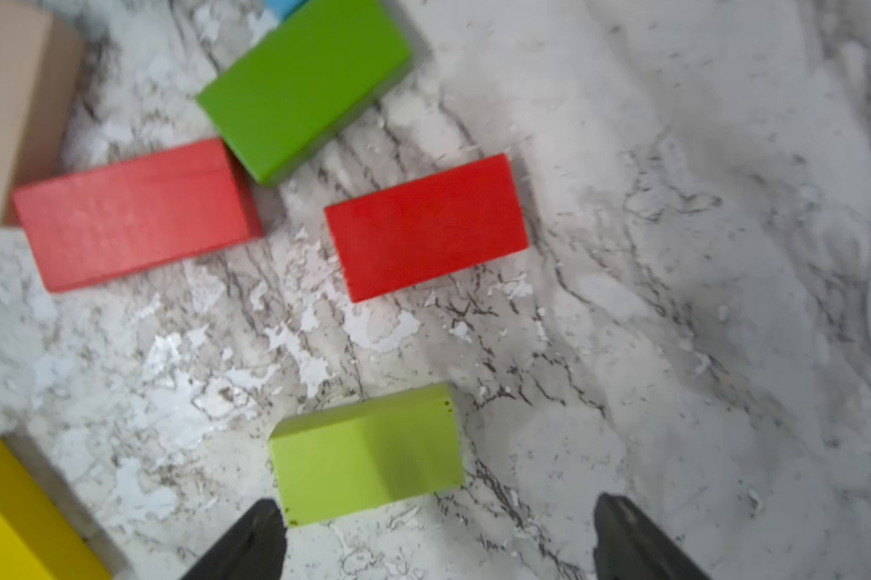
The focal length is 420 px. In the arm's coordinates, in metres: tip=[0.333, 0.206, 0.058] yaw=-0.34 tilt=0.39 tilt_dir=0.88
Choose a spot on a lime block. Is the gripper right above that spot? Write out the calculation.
Lime block: pixel (367, 454)
Spot straight below the gripper: (414, 441)
Offset right in the image ≈ -0.015 m
Offset up in the image ≈ -0.004 m
Image right, in the arm's axes = (cos(yaw), sin(yaw)) = (cos(-0.34), sin(-0.34)) = (0.943, -0.333)
Image up, in the arm's axes = (-sin(yaw), cos(yaw)) = (0.333, 0.943)
Move = offset right × image right + offset up × image up = -0.015 × (0.943, -0.333) + (-0.004) × (0.333, 0.943) = (-0.015, 0.001) m
Goal = tip + move = (0.333, 0.206) + (-0.015, 0.001) = (0.318, 0.207) m
Distance to move = √((-0.015)² + 0.001²) = 0.015 m
Lined up (within 0.02 m)? 0.015 < 0.02, so yes
